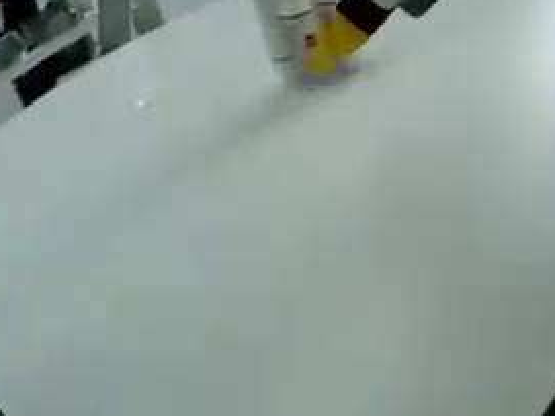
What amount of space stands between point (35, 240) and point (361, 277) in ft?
1.082

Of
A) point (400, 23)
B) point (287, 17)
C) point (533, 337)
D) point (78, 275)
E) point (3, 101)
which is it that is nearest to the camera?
point (533, 337)

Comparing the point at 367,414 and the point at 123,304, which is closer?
the point at 367,414

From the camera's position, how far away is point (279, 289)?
0.242 metres

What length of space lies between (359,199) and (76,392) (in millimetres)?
219

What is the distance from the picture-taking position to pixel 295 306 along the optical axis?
229mm

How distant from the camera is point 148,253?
30.8 cm

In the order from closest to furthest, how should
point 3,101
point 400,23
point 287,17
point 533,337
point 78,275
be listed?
point 533,337 → point 78,275 → point 287,17 → point 400,23 → point 3,101

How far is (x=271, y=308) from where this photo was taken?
234 mm

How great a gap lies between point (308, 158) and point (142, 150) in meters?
0.208

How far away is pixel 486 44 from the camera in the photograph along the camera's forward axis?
439mm

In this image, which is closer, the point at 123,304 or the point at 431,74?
the point at 123,304

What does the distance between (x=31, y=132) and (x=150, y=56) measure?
0.282 meters

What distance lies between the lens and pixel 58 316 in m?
0.287

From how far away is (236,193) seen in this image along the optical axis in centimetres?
33.1

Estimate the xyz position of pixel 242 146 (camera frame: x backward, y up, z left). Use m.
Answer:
(-0.387, 0.055, 0.032)

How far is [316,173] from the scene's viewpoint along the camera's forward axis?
320mm

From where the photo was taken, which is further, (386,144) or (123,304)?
(386,144)

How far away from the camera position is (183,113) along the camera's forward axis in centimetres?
50.1

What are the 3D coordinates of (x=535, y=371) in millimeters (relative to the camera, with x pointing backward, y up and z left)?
(-156, -71, -112)

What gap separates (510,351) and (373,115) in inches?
9.64

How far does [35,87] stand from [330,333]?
99.11 inches

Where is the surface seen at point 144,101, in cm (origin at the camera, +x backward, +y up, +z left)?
(-59.1, 15.3, 19.3)
